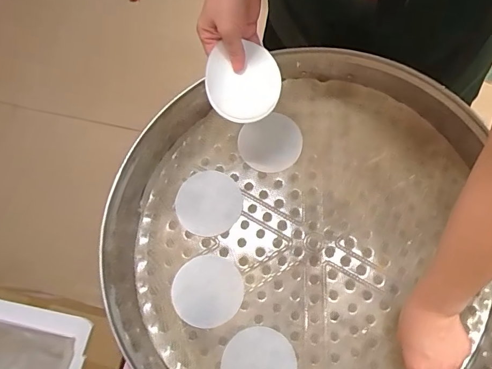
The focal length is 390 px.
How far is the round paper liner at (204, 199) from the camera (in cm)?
56.2
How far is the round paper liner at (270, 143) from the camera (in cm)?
58.3
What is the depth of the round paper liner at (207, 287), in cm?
51.9
